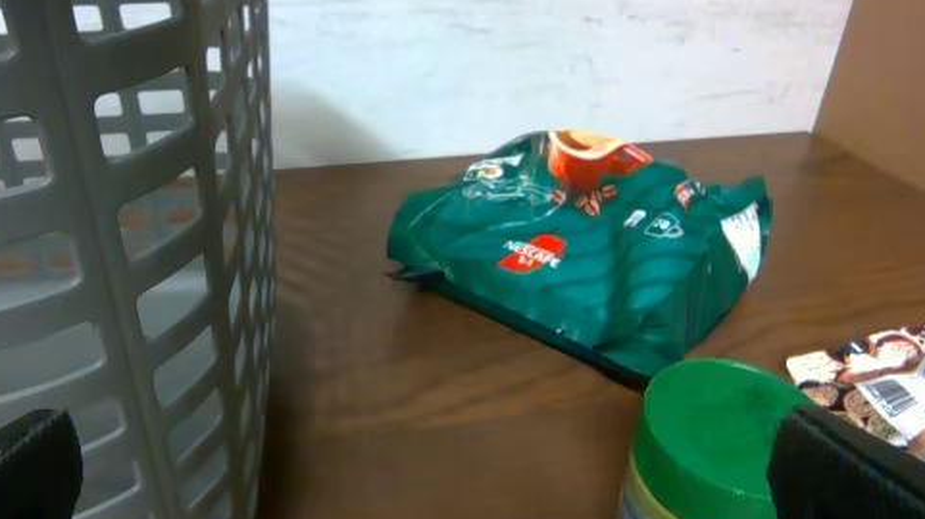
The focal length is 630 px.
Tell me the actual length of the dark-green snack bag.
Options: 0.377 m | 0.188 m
0.188 m
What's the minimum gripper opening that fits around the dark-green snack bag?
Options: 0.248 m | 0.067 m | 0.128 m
0.128 m
